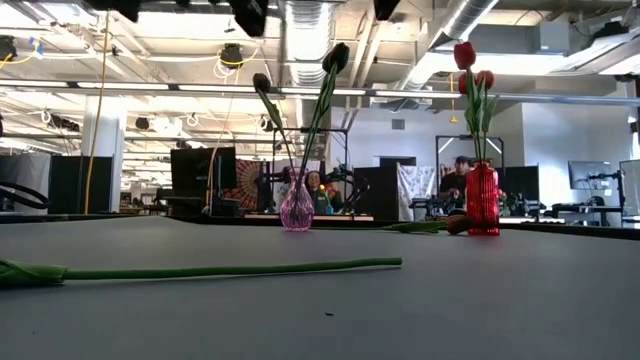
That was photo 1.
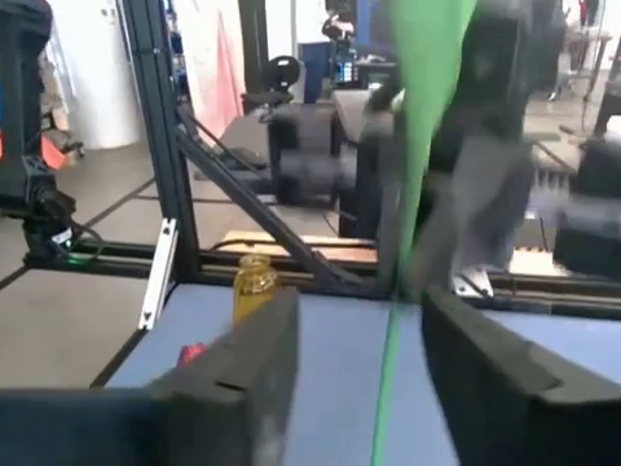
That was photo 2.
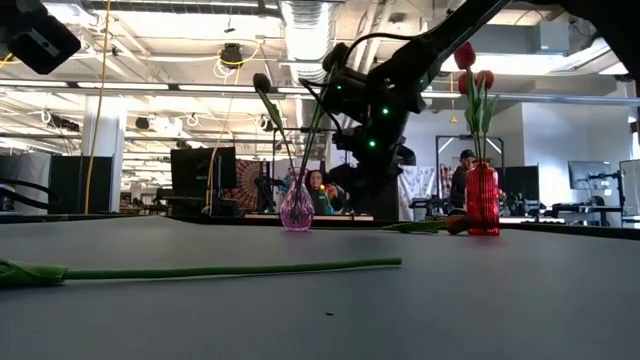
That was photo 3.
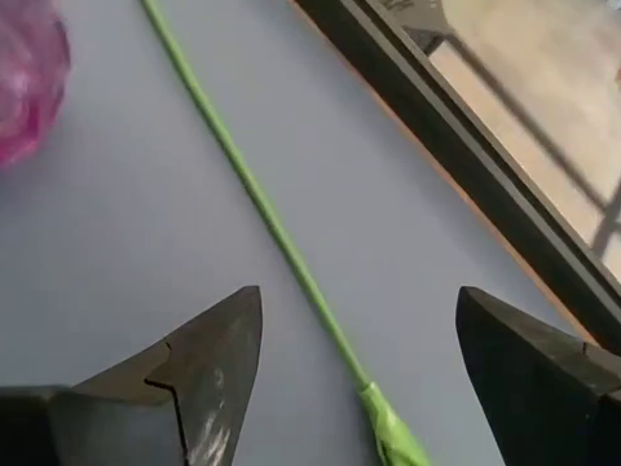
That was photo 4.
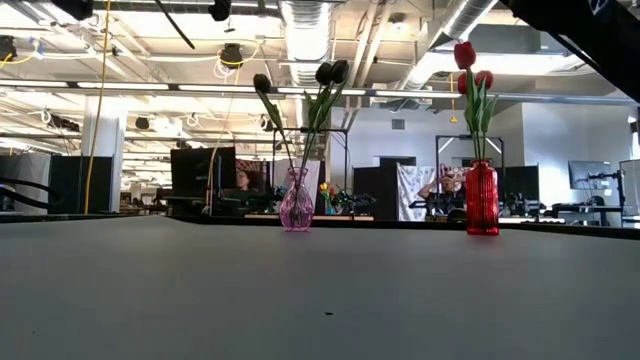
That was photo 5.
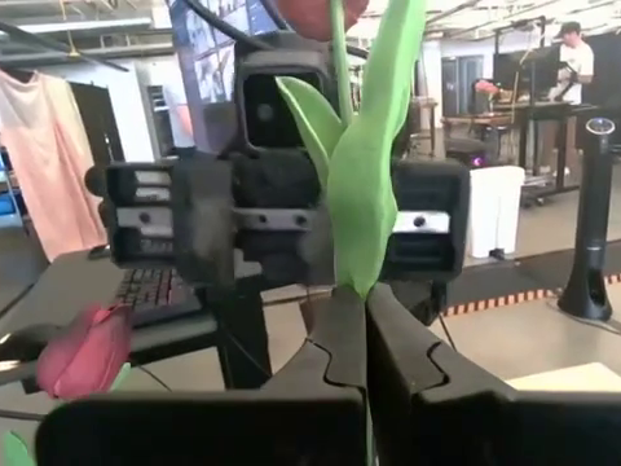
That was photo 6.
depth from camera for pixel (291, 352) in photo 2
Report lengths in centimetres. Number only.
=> 8.0
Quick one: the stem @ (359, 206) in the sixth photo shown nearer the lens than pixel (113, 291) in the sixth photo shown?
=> yes
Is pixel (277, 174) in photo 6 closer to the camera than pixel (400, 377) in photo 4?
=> no
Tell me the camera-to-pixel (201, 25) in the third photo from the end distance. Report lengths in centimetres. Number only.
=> 17.5
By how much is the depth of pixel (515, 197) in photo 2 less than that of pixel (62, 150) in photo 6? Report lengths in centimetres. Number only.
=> 338.2
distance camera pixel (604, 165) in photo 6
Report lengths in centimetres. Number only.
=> 197.0
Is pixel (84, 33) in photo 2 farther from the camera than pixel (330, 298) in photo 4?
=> yes
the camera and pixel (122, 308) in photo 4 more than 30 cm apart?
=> no
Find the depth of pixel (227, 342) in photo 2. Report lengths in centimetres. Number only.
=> 7.3
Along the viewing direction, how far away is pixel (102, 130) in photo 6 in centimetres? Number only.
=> 406.0
